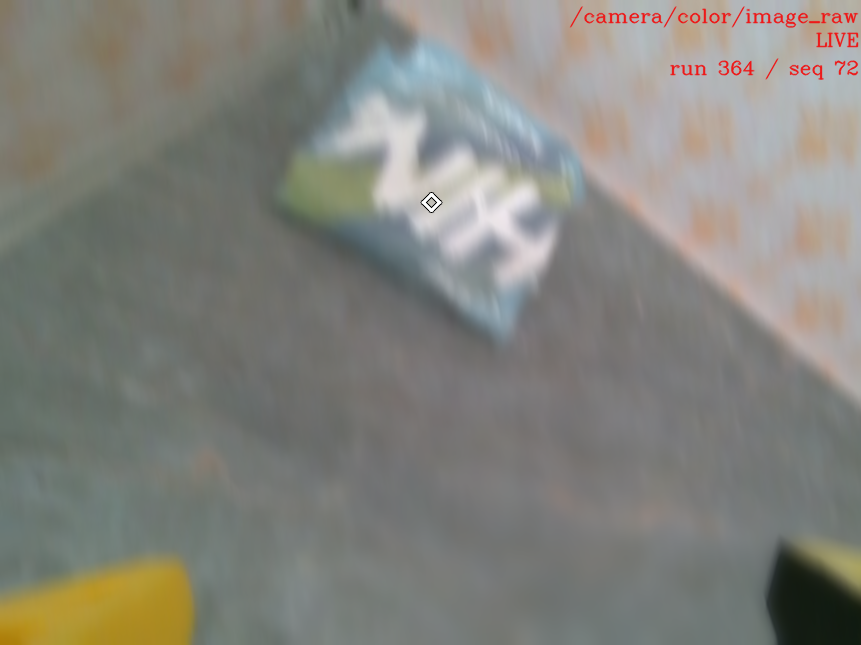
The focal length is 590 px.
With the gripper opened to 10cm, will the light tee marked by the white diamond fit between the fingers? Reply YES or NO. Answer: NO.
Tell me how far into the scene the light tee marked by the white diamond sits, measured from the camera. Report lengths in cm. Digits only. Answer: 43.6
